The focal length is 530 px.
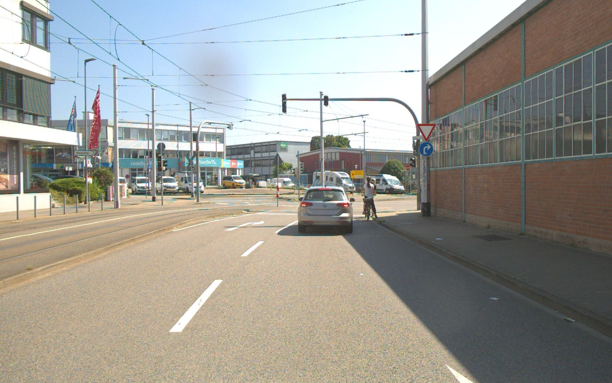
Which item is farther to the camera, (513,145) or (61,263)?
(513,145)

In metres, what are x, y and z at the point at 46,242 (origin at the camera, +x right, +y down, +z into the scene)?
(-6.50, 1.21, 13.43)

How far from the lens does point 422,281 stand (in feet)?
28.5

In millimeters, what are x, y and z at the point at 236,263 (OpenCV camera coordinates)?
(-1358, 1351, 10506)

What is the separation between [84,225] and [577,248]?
52.3 feet

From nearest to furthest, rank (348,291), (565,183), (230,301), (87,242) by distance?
(230,301)
(348,291)
(565,183)
(87,242)

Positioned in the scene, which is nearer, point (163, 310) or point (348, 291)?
point (163, 310)

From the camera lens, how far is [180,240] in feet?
48.7

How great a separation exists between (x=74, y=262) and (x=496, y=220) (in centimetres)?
1141

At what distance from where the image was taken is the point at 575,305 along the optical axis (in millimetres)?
6446

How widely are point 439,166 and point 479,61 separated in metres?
5.61

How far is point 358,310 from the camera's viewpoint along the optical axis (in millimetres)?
6596

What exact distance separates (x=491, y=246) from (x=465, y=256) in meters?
1.63

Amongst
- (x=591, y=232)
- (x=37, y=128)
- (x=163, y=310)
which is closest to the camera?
(x=163, y=310)

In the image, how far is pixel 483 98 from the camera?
16622 mm

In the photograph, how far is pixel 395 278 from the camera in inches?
352

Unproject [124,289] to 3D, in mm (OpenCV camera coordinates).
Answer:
(-2679, 1369, 7894)

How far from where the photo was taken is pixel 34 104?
2958cm

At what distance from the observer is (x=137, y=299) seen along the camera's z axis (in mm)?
7273

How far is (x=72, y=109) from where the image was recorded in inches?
1779

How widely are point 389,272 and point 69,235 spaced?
10.2 m

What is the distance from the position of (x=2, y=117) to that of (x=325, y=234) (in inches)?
777

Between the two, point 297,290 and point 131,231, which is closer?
point 297,290
